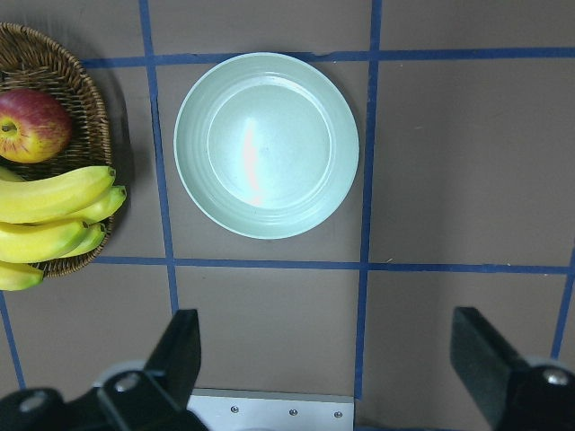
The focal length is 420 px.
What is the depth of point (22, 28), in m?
0.423
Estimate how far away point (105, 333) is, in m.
0.567
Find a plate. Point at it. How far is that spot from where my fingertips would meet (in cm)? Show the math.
Where the fingertips would meet: at (325, 316), depth: about 15.9 cm
Plate: at (266, 147), depth: about 46.5 cm
Ahead = object depth - fingertip depth = 46.5 - 15.9 = 30.6 cm
Right of the fingertips: about -4.3 cm
Down from the fingertips: about -11.2 cm
Distance = sqrt(ahead^2 + right^2 + down^2) = sqrt(30.6^2 + (-4.3)^2 + (-11.2)^2) = 32.9 cm
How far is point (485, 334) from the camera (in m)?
0.122
